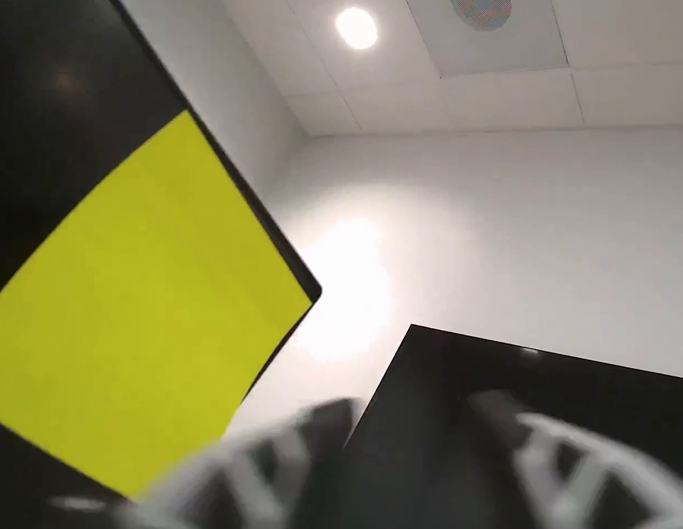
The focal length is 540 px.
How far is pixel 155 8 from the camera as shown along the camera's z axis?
2542 millimetres

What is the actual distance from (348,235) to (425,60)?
0.84m

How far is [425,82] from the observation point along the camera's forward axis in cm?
241.5

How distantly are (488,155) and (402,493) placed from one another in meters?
1.51

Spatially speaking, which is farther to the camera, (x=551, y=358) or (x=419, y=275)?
(x=419, y=275)

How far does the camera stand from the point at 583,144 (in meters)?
2.02

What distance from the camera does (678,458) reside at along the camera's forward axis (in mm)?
1023

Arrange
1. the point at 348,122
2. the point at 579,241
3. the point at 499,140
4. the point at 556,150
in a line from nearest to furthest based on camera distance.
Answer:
the point at 579,241 → the point at 556,150 → the point at 499,140 → the point at 348,122

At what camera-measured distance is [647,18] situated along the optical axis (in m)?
1.61

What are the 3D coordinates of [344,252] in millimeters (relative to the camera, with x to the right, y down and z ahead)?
(4, -53, 2311)

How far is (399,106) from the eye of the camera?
2.63m

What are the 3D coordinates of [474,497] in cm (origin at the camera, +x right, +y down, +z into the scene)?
(30.1, 54.2, 120.0)

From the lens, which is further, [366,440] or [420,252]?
[420,252]

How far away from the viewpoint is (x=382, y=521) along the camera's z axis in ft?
4.19

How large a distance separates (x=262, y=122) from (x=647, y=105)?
6.577ft

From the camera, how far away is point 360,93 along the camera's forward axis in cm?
271.3

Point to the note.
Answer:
(128, 316)

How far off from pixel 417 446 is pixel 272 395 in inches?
29.31
